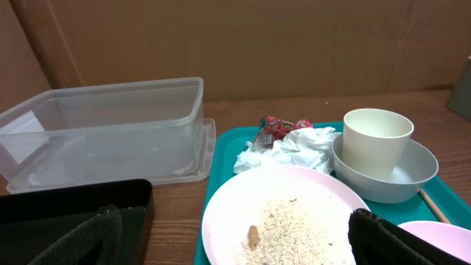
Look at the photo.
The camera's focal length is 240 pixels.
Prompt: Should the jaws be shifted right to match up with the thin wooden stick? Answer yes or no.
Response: yes

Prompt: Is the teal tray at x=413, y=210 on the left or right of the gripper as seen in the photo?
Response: right

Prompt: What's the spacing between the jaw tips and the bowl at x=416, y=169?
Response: around 31.7 cm

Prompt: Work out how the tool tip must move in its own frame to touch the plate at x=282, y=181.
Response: 6.3 cm to the right, then 12.9 cm down, then 19.2 cm forward

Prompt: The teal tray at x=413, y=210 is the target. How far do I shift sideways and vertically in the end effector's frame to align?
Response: 21.2 cm to the right, then 13.5 cm down

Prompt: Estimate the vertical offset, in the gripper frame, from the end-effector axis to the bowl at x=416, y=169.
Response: 10.6 cm down

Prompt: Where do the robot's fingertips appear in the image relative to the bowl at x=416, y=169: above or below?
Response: below

